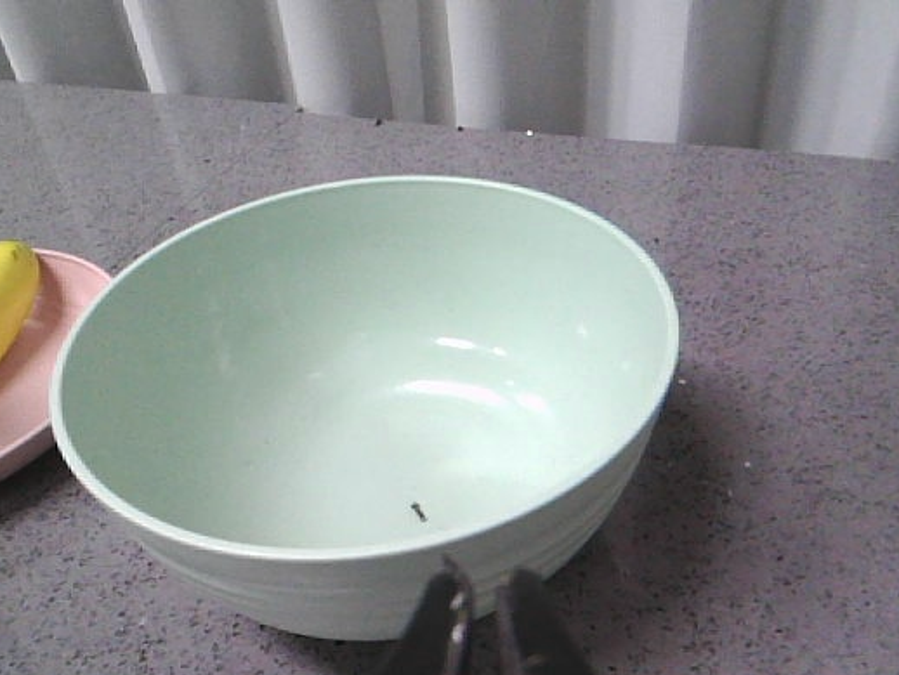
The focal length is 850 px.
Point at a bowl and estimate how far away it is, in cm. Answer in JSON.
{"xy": [358, 382], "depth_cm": 36.7}
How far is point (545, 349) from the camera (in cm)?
34.7
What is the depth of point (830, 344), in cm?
40.4
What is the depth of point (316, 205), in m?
0.346
